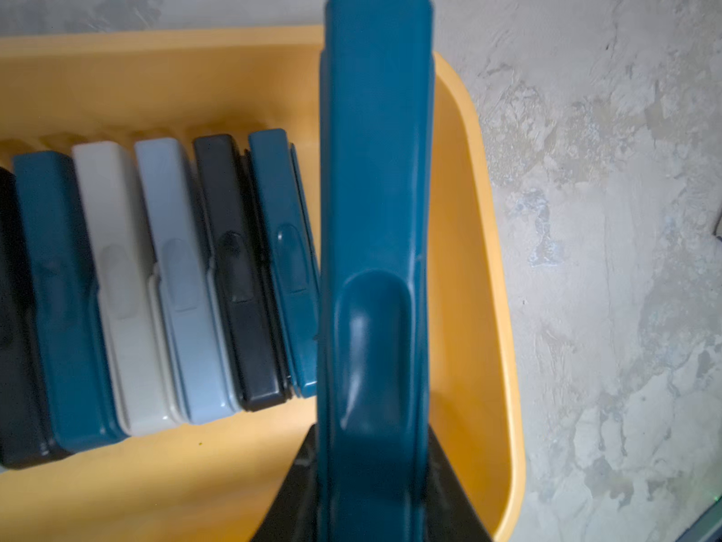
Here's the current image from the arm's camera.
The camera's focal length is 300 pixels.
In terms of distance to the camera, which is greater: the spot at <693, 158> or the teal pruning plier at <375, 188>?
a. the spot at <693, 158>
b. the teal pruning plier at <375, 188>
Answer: a
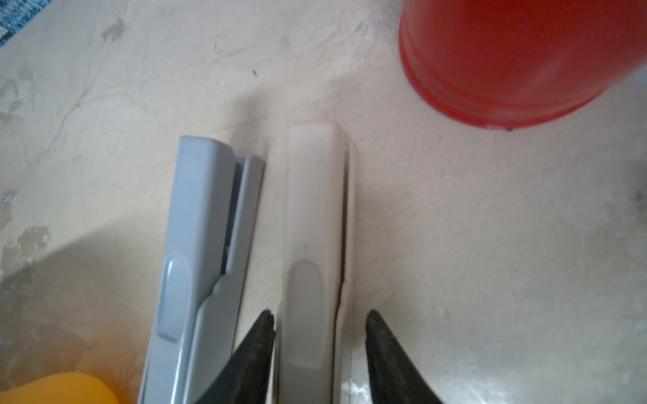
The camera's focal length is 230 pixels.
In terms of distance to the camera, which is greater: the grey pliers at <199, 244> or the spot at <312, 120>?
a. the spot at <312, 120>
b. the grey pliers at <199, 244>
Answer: a
